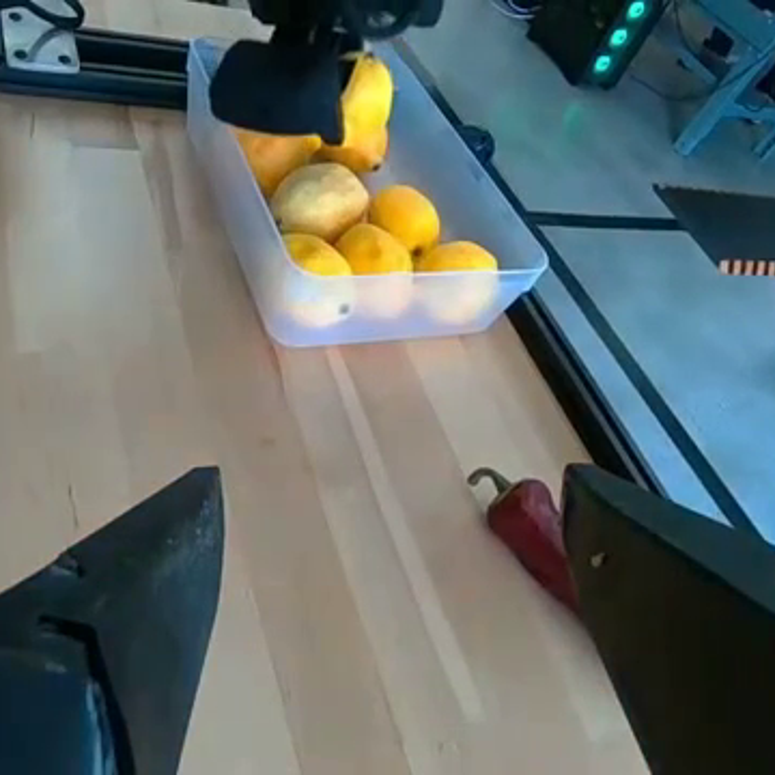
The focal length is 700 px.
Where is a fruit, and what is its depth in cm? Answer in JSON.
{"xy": [317, 205], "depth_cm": 45.7}
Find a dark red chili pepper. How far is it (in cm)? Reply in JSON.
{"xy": [524, 515], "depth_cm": 36.5}
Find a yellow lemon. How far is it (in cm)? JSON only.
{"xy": [371, 248], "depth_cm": 43.9}
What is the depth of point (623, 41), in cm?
319.0
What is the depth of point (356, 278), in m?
0.39
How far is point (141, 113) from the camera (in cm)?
54.2
